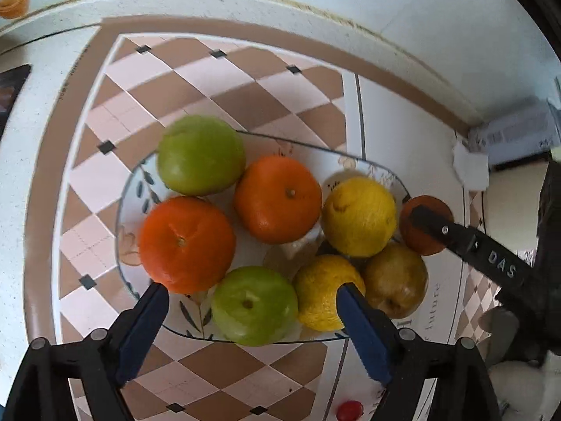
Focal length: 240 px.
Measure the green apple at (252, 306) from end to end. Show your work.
Real size ≈ 5.2 cm
Edges: (211, 306), (297, 306)
Size in the image = 297 - 211 = 86 px
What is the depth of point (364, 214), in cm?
14.9
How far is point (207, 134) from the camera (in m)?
0.128
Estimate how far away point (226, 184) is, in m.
0.146
